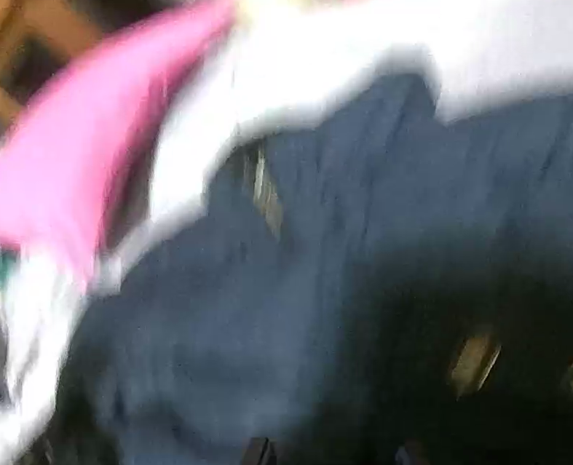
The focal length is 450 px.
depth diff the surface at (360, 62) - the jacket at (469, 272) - 26.3cm
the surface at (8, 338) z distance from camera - 60.6cm
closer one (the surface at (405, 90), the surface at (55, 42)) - The surface at (405, 90)
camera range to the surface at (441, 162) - 21.0cm
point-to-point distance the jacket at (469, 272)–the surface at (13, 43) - 101.4cm
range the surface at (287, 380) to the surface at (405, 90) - 17.8cm
